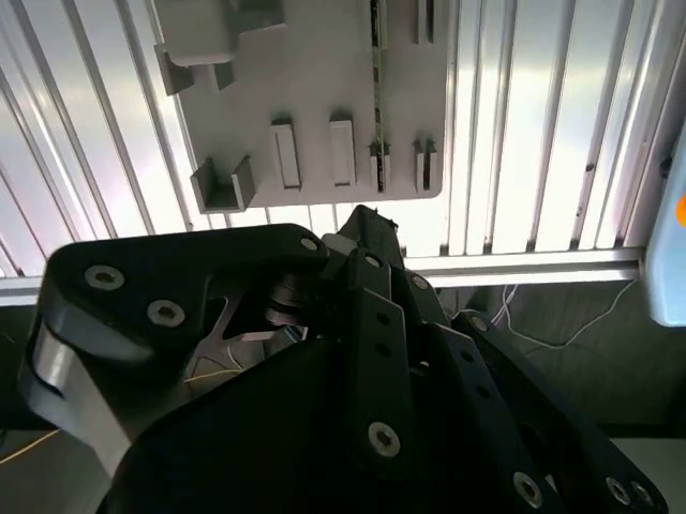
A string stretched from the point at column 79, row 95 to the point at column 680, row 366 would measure 203.3 cm.
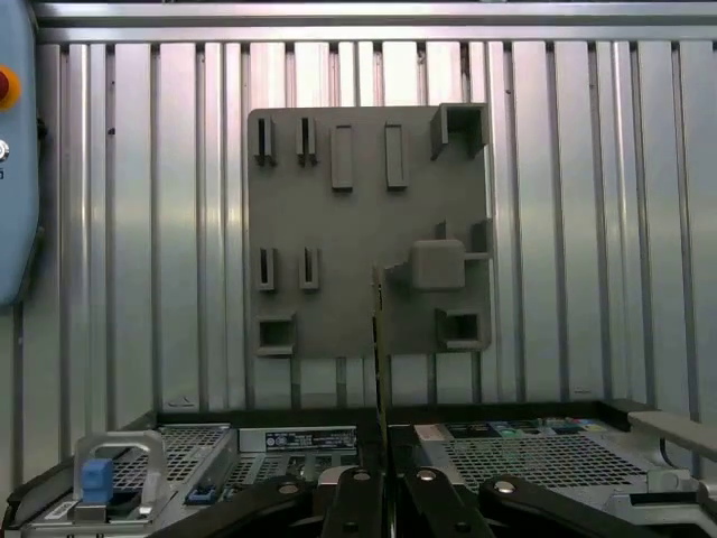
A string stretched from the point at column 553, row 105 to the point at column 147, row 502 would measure 43.7 cm.
